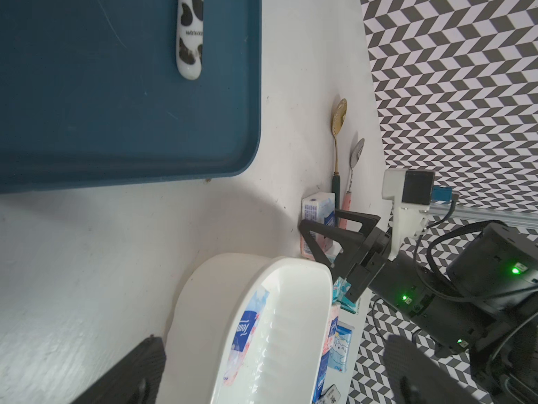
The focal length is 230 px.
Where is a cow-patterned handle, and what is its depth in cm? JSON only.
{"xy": [189, 33], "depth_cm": 13.8}
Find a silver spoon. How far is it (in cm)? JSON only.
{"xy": [356, 154], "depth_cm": 43.8}
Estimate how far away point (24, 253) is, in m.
0.108
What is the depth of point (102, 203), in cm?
12.9
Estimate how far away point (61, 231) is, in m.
0.117
